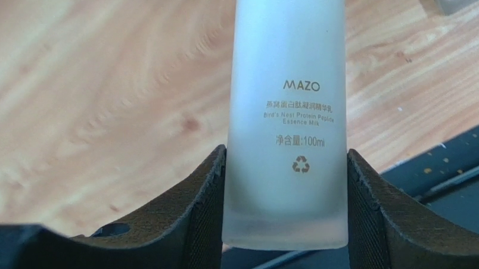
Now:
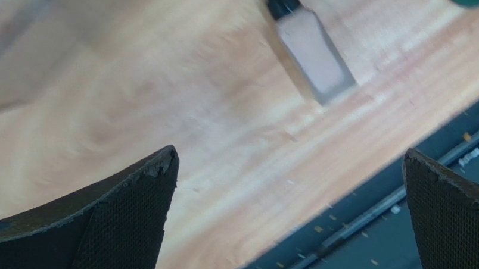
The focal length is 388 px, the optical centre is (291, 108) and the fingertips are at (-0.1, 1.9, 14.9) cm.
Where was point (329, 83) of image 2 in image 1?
out of view
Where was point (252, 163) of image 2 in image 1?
[359, 83]
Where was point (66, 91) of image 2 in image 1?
out of view
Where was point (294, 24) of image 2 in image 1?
out of view
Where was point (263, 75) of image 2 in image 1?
out of view
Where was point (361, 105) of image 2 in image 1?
out of view
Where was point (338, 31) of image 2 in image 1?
out of view
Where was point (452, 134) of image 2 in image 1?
out of view
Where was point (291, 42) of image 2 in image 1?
out of view
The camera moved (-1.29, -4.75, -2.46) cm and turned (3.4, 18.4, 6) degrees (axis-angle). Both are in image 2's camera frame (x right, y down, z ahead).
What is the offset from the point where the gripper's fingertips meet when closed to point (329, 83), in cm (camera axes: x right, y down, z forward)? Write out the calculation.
Same point in image 1: out of view, so can't triangulate
Depth by eye: about 28.6 cm
Right of the camera = (x - centre x) * depth / focal length = (329 - 291) * 28.6 / 388 = 2.8 cm
Down from the camera = (y - centre y) * depth / focal length = (83 - 108) * 28.6 / 388 = -1.8 cm
From the fingertips = (right, down, depth) - fingertips = (2.8, -1.8, 28.6) - (-0.1, 1.9, 14.9) = (2.9, -3.7, 13.7) cm
Is that point where the fingertips would close? no
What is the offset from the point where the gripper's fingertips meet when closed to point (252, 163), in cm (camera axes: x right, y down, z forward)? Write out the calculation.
Same point in image 1: (359, 83)
Lens distortion: small
Without the rotation = (359, 83) rotated by (-3.4, -18.4, -6) degrees = (232, 106)
Disparity in y = 106 - 163 = -57 px
Pixels from centre = 106 - 108 = -2 px
Depth = (focal length * move down - pixels from centre * move ahead) / disparity = (388 * (-4.75) - (-2) * (-2.46)) / (-57) = (-1843 - 4.92) / (-57) = -1847.92 / (-57) = 32.4 cm
Right of the camera = (x - centre x) * depth / focal length = (252 - 291) * 32.4 / 388 = -3.3 cm
Down from the camera = (y - centre y) * depth / focal length = (163 - 108) * 32.4 / 388 = 4.6 cm
From the fingertips = (right, down, depth) - fingertips = (-3.3, 4.6, 32.4) - (-0.1, 1.9, 14.9) = (-3.2, 2.7, 17.5) cm
Is that point where the fingertips would close? no
